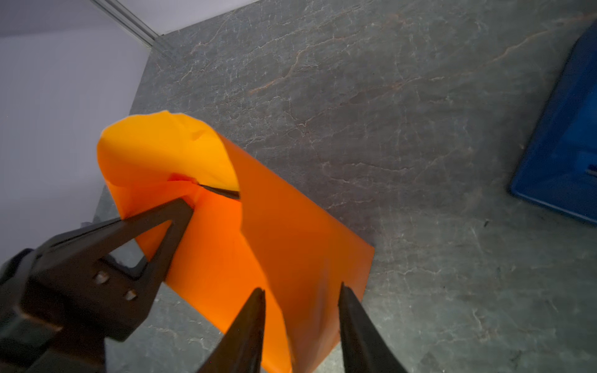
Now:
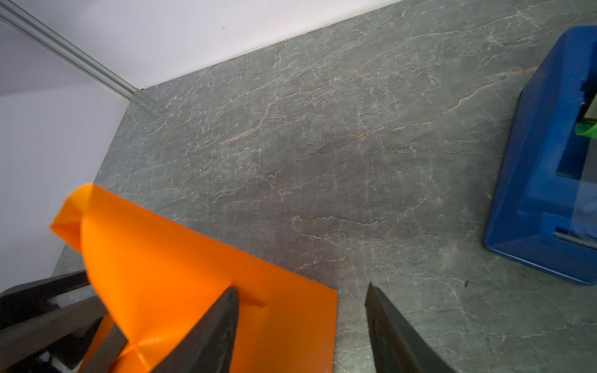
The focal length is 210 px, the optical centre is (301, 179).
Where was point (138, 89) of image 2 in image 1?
[159, 34]
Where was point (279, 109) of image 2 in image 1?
[311, 56]
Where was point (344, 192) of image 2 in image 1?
[375, 141]
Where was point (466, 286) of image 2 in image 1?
[486, 226]
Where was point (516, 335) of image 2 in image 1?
[526, 266]
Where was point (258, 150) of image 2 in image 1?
[288, 99]
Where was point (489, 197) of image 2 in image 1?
[521, 147]
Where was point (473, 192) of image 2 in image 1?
[505, 143]
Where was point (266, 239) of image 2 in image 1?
[296, 182]
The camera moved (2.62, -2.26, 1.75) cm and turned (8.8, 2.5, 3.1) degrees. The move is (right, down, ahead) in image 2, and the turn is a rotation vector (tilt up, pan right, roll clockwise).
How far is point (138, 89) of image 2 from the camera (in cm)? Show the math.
In image 1: (159, 34)
Lens distortion: small, but non-square pixels can throw off triangulation
Depth: about 59.2 cm
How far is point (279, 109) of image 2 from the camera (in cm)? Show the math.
In image 1: (311, 56)
Lens distortion: small, but non-square pixels can throw off triangulation
Depth: about 33.1 cm
